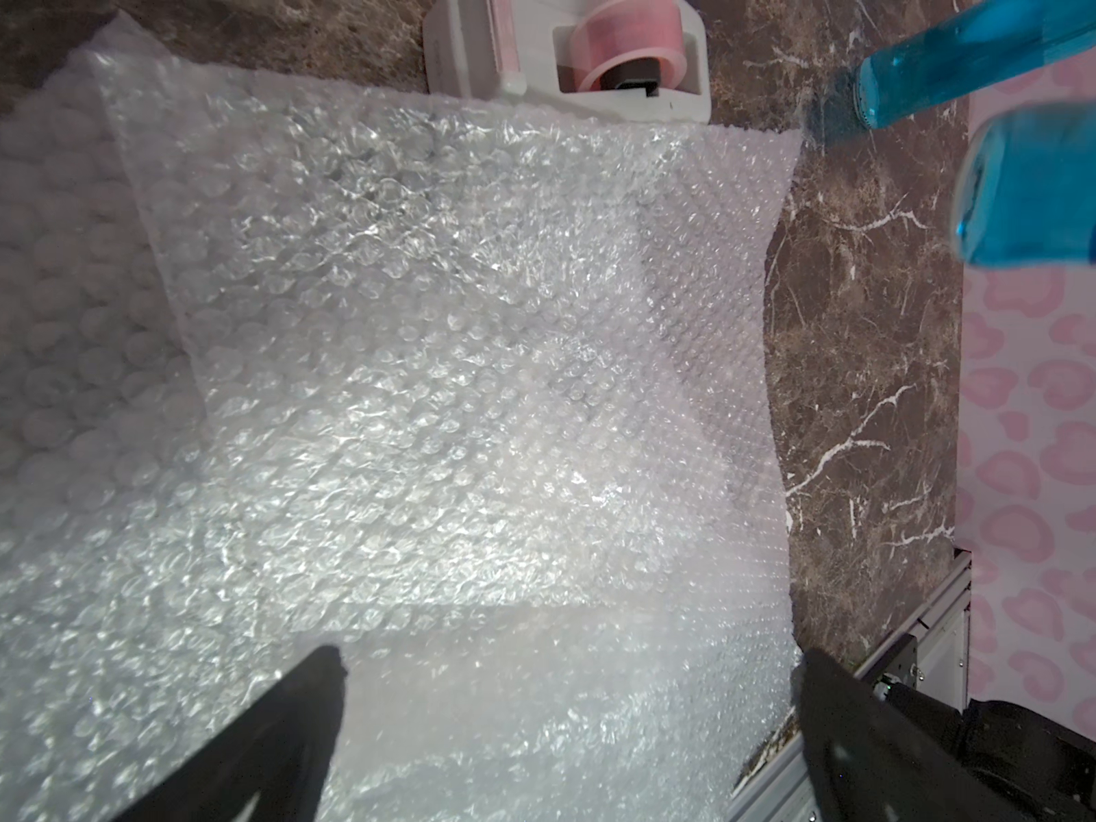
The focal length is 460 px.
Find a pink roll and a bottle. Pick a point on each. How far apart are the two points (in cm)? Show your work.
Pink roll: pixel (630, 29), depth ≈ 16.7 cm
Bottle: pixel (1004, 38), depth ≈ 30.9 cm
Gap in the image plane ≈ 29.1 cm
Depth gap = 30.9 - 16.7 = 14.2 cm
Total distance = √(gap in the image plane² + depth gap²) = √(29.1² + 14.2²) = 32.4 cm
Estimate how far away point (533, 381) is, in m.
0.213
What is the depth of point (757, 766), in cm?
35.4
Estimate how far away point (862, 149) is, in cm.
38.7
